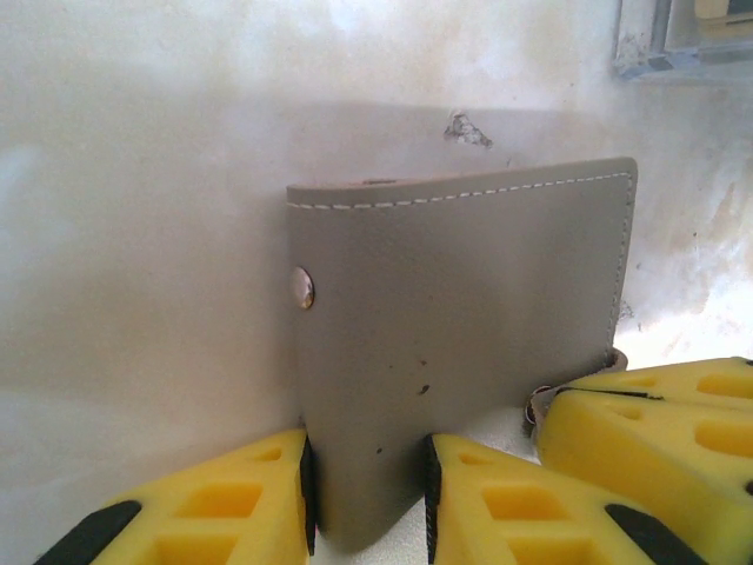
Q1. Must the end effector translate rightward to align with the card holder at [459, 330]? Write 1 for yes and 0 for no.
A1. 1

